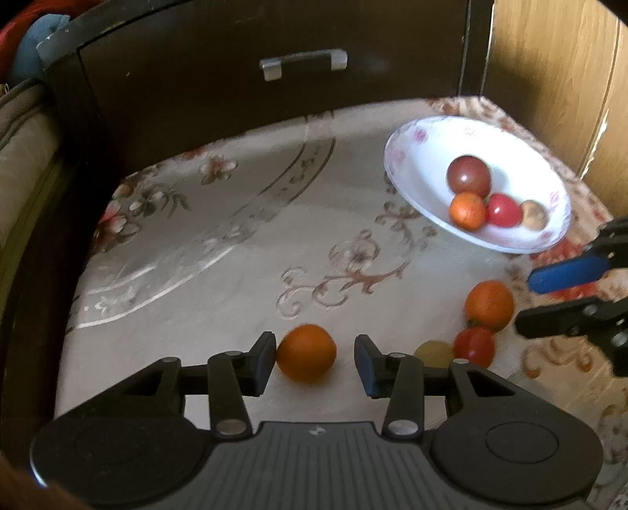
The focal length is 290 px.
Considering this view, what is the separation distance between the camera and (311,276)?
0.209 meters

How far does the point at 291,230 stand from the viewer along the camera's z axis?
0.769 ft

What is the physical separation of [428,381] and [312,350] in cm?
6.7

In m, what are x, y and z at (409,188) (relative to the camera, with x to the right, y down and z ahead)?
(0.077, -0.068, 0.224)

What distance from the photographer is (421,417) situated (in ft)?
0.205

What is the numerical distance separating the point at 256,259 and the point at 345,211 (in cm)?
8.6

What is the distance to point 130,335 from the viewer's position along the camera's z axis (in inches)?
7.15

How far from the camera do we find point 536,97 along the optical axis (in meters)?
0.534

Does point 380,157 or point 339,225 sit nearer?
point 339,225

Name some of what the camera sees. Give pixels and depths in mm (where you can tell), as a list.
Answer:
- white flowered plate [416, 141]: 261 mm
- greenish fruit [433, 352]: 154 mm
- small red tomato [474, 346]: 147 mm
- wooden cabinet [557, 70]

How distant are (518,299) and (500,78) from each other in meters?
0.882

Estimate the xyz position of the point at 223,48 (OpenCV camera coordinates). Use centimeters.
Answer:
(-9.3, -22.5, 21.9)

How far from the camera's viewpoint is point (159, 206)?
0.263 meters

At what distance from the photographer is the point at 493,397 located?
0.066 meters

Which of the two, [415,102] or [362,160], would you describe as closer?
[362,160]

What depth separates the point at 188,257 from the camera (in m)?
0.224

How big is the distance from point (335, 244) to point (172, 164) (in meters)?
0.216

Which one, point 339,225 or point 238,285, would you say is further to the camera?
point 339,225
